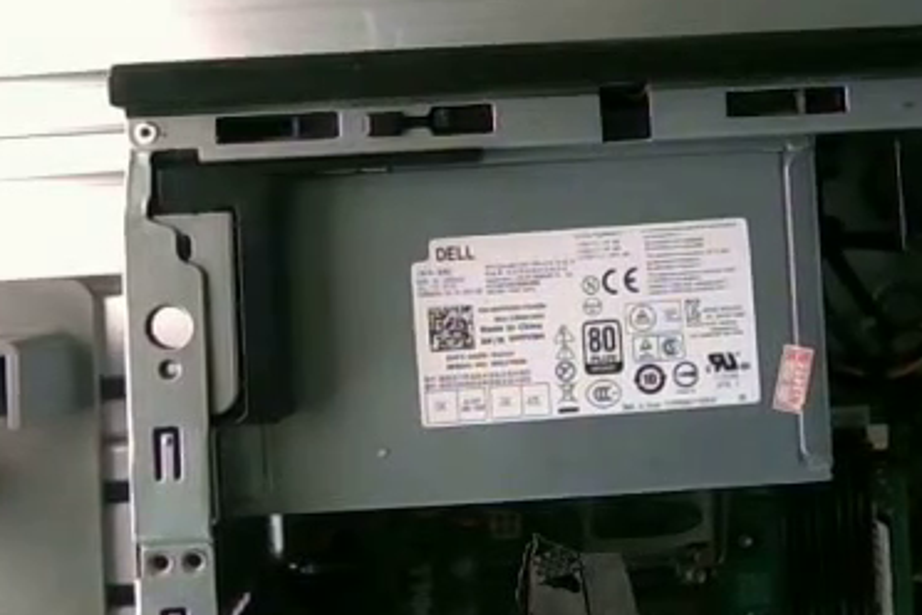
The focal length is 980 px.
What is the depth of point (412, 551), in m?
0.36
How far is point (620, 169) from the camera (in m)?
0.23
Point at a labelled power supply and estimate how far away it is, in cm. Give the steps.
Position in the image: (548, 331)
Edge pixels: (291, 343), (818, 313)
Size in the image = √((818 - 291)² + (343 - 313)²) = 528 px
Actual size ≈ 12.1 cm
Depth = focal length × actual size / size in the image = 980 × 12.1 / 528 = 22.5 cm
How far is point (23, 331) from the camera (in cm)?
37.2
